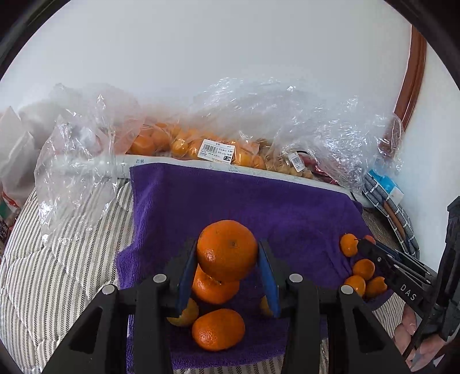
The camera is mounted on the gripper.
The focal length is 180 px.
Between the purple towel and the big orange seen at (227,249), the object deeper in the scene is the purple towel.
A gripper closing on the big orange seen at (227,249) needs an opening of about 3.9 centimetres.
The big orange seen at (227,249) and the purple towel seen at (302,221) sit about 17.6 centimetres from each other.
